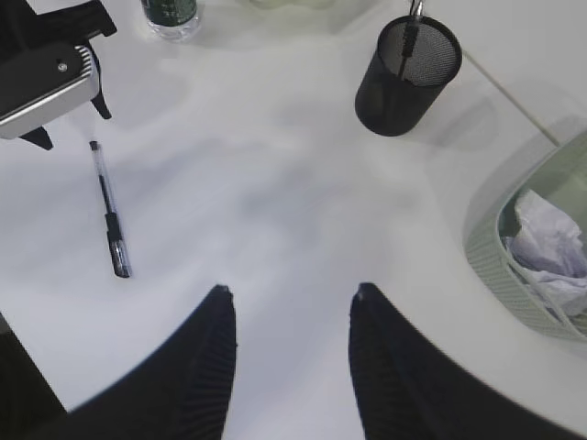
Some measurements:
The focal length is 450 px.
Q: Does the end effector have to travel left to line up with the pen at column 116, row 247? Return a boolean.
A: true
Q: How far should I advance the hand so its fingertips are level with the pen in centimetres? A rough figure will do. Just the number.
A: 29
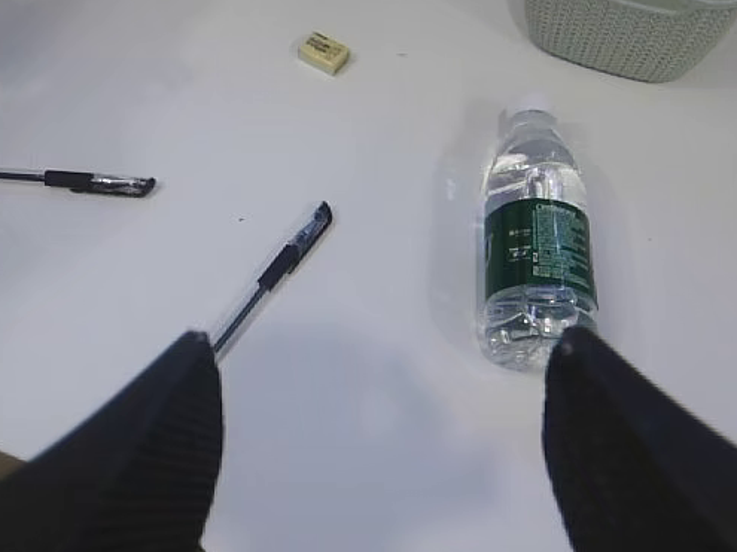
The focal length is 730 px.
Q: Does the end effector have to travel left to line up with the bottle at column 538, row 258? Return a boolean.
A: false
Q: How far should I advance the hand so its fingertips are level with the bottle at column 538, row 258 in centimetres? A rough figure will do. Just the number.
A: 24
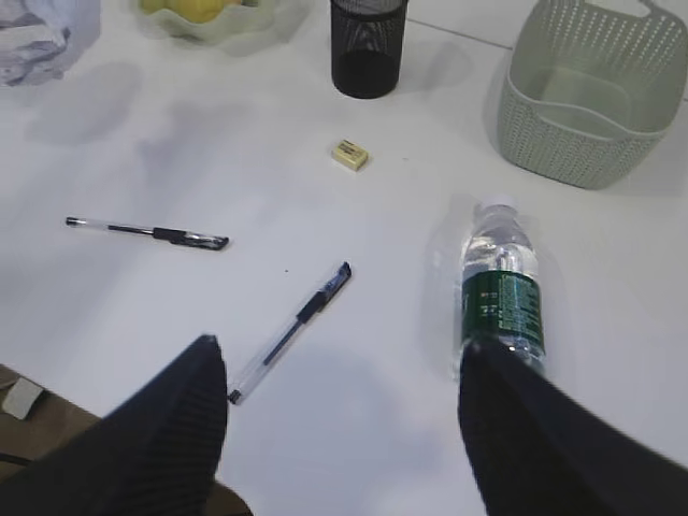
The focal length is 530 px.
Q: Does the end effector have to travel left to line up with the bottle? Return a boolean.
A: false
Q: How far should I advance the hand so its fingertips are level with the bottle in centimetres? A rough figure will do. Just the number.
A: 24
